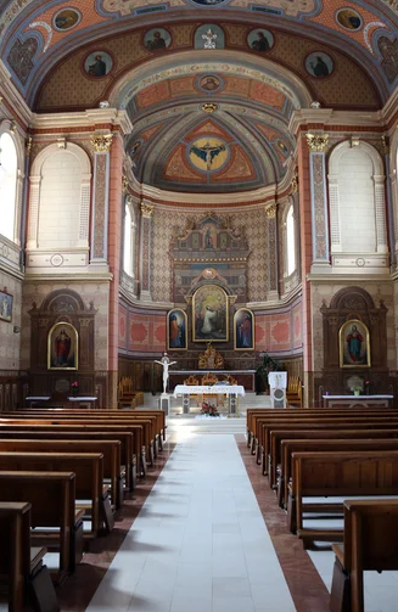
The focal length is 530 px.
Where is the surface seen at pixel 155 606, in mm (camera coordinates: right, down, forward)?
(-333, 2287, 3955)

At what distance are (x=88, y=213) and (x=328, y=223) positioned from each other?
9.37 meters

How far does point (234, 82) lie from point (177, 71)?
2679 millimetres

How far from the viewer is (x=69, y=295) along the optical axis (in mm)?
20002

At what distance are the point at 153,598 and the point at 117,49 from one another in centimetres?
2129

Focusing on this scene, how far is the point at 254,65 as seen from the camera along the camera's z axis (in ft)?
70.8

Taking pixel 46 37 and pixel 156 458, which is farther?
pixel 46 37

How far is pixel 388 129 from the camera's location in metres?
20.6

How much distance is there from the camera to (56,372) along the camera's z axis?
19.5 meters

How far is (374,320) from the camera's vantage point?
19632 millimetres

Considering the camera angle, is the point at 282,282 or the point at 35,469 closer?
the point at 35,469

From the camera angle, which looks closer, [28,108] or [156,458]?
[156,458]

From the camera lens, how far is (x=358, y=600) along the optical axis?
3.38m

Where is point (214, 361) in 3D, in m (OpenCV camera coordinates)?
(0.82, 2.88, 26.88)

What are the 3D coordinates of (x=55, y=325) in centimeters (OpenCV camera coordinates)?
(-535, 73, 1971)

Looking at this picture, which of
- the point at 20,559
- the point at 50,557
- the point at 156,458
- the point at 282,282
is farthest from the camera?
the point at 282,282

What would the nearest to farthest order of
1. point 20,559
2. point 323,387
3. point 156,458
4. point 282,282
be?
1. point 20,559
2. point 156,458
3. point 323,387
4. point 282,282

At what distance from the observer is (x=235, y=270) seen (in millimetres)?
28935

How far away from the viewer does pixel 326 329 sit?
64.8 feet

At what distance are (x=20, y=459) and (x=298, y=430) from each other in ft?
14.0

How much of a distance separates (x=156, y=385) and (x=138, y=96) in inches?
534

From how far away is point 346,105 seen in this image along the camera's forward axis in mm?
21043

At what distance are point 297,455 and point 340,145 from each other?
59.3 feet
